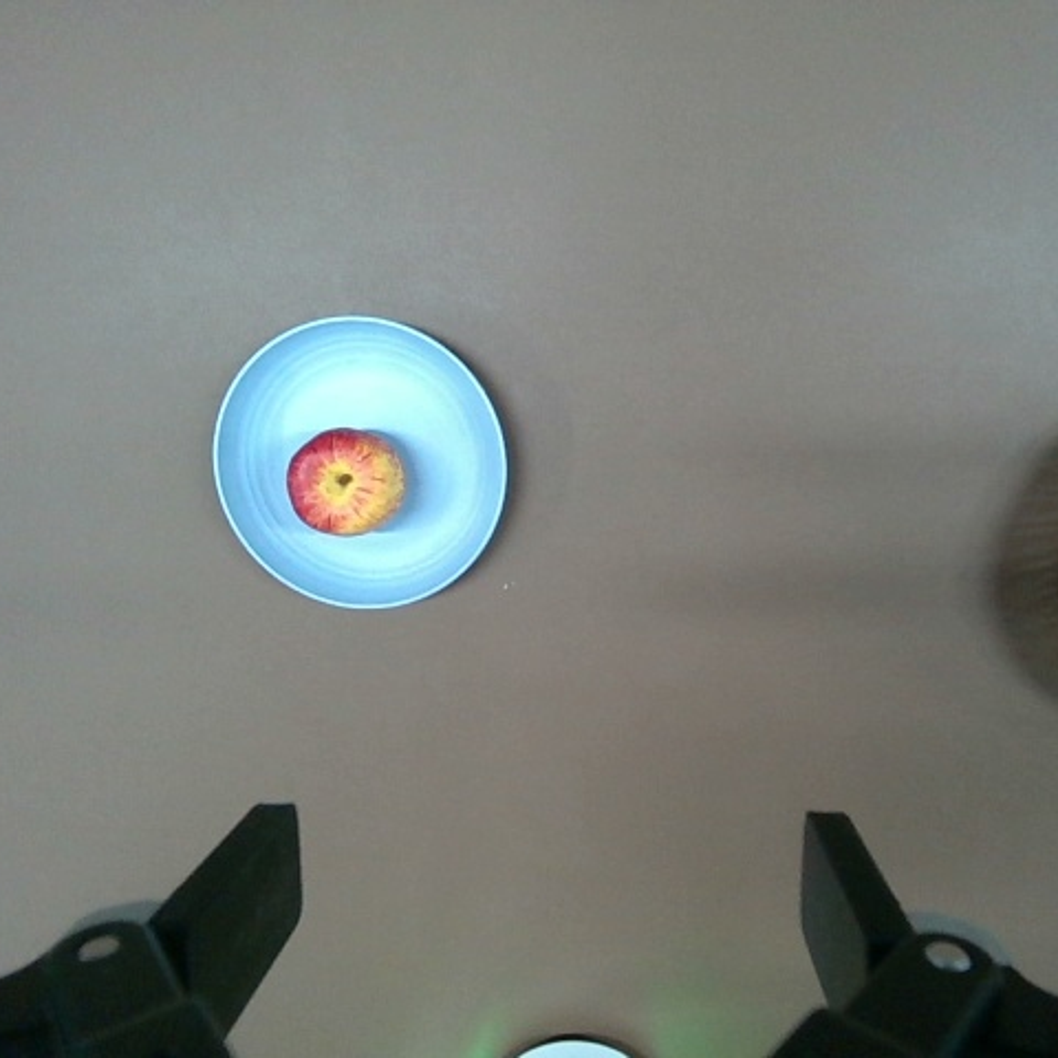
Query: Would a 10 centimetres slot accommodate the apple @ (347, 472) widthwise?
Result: Yes
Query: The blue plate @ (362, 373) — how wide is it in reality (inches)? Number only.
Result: 7.8
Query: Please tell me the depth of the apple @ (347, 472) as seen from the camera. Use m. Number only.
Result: 0.538
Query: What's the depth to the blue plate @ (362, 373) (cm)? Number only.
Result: 58.4
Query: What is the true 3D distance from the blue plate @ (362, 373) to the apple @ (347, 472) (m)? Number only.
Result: 0.085
